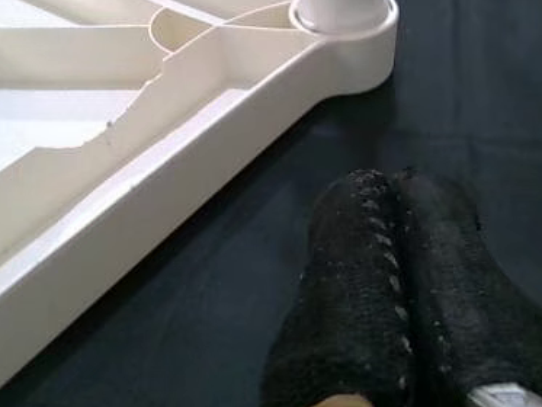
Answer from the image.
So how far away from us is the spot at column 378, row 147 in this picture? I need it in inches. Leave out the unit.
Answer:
10.7
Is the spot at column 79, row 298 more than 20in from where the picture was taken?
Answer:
Nope.
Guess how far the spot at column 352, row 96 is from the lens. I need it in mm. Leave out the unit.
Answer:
300
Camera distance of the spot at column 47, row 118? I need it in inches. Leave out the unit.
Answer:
12.1
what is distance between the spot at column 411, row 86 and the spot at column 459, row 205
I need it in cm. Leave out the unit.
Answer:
23.8
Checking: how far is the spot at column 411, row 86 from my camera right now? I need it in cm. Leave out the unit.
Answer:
30.2
